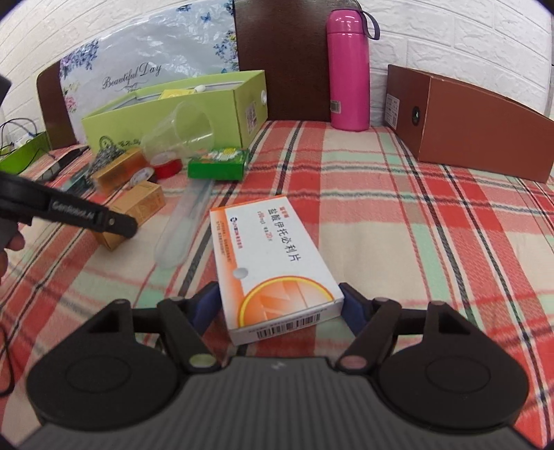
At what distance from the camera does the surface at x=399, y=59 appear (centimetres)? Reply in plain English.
About 34.8 cm.
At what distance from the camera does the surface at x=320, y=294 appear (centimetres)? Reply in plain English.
About 12.6 cm.
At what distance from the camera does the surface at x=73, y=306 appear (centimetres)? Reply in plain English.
About 14.9 cm.
